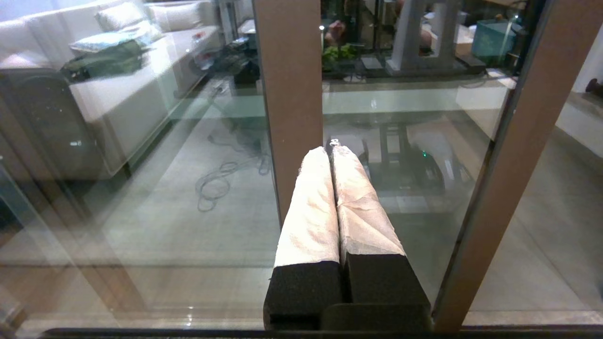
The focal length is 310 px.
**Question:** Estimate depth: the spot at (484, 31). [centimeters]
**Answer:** 44 cm

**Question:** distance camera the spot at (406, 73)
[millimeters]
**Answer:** 476 mm

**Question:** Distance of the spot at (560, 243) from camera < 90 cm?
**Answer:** no

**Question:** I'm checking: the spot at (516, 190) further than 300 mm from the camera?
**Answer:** yes

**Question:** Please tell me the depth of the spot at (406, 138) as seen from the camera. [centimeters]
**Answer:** 55 cm

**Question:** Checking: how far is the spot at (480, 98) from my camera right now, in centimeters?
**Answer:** 50 cm

